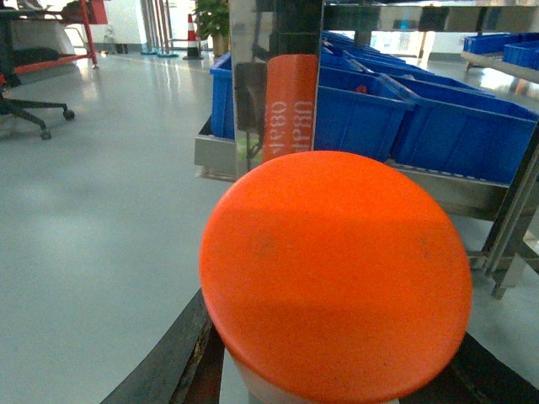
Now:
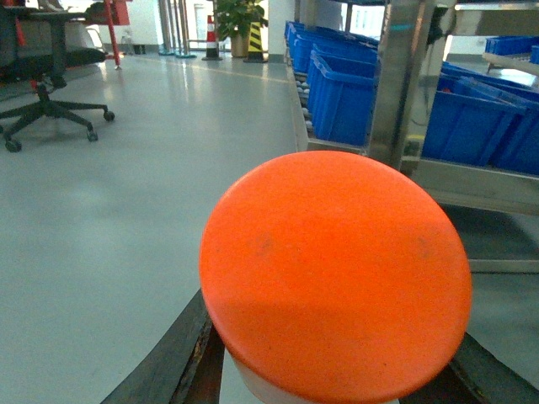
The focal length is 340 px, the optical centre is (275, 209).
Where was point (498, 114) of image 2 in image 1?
[388, 110]
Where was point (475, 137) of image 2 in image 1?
[370, 133]
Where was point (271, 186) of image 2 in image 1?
moved
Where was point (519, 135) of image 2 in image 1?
[414, 130]
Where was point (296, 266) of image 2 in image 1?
moved
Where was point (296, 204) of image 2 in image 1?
moved
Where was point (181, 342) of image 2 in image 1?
on the gripper
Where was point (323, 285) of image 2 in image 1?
moved
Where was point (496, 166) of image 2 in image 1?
[398, 162]
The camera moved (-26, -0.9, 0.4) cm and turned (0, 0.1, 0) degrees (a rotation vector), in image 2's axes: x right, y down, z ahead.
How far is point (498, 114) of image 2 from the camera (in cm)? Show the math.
In image 1: (388, 110)
Lens distortion: small
Without the rotation = (388, 110) rotated by (0, -0.1, 0) degrees = (387, 110)
Disparity in x = 387 − 498 = -111 px
Pixels from centre = 387 − 275 = 112 px
Depth = (focal length × move right − pixels from centre × move ahead) / disparity = (340 × (-26) − 112 × 0.4) / (-111) = (-8840 − 44.8) / (-111) = -8884.8 / (-111) = 80.0 cm
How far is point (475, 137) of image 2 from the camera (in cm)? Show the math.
In image 1: (370, 133)
Lens distortion: small
Without the rotation = (370, 133) rotated by (0, -0.1, 0) degrees = (369, 133)
Disparity in x = 369 − 475 = -106 px
Pixels from centre = 369 − 275 = 94 px
Depth = (focal length × move right − pixels from centre × move ahead) / disparity = (340 × (-26) − 94 × 0.4) / (-106) = (-8840 − 37.6) / (-106) = -8877.6 / (-106) = 83.8 cm
